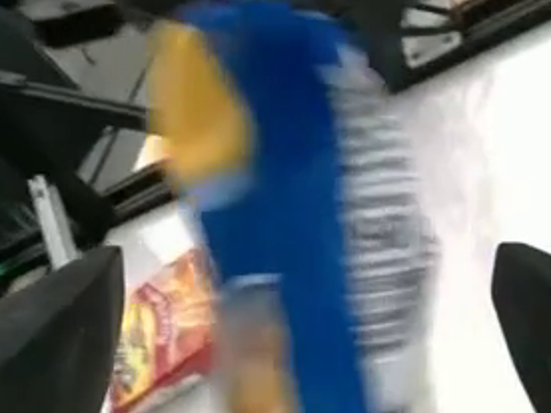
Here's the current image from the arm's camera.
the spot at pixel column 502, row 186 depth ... 44.8 cm
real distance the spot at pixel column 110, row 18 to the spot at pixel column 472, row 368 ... 28.3 cm
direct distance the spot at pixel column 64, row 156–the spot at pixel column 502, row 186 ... 46.1 cm
